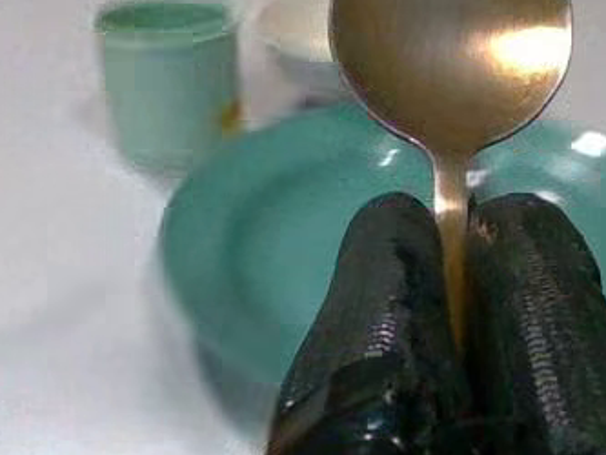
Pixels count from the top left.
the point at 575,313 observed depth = 68 millimetres
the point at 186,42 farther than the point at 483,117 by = 258 millimetres
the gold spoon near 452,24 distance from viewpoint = 118 millimetres
